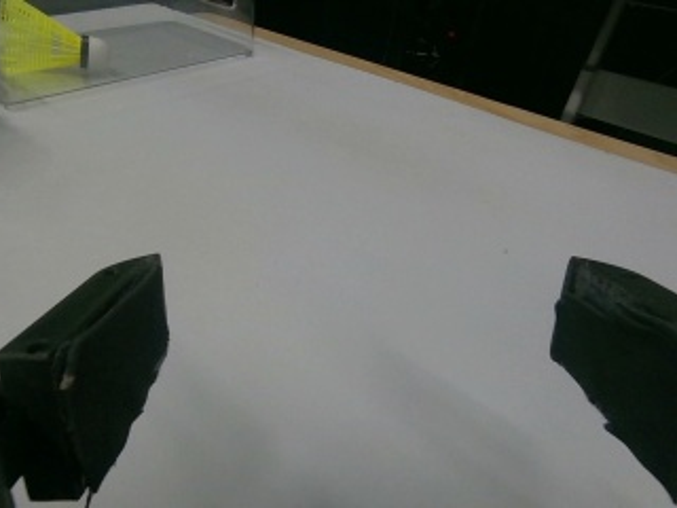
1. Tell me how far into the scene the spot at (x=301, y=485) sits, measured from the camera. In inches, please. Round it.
6 inches
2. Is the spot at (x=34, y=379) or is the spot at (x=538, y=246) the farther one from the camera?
The spot at (x=538, y=246)
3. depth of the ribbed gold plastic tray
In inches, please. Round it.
Not in view
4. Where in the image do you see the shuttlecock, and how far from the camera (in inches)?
(x=34, y=43), 12 inches
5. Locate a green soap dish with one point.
Not found
